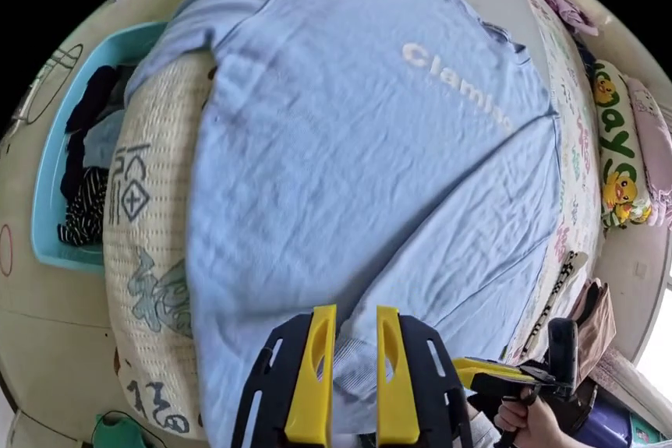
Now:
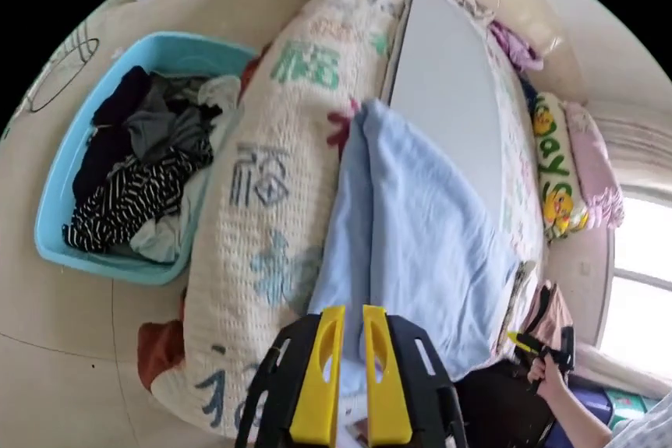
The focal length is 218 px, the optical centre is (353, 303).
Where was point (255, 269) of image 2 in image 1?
[136, 291]
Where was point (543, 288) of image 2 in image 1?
[592, 285]
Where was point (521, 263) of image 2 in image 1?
[571, 254]
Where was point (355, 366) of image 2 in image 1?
hidden
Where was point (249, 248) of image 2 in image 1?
[130, 267]
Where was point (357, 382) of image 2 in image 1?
hidden
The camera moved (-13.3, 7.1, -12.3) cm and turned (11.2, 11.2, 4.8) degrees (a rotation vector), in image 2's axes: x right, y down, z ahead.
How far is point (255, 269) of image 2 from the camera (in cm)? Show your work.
Match in image 1: (136, 291)
Lens distortion: too large to triangulate
Depth ≈ 22.9 cm
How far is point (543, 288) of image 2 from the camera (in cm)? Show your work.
Match in image 1: (592, 285)
Lens distortion: too large to triangulate
Depth ≈ 99.6 cm
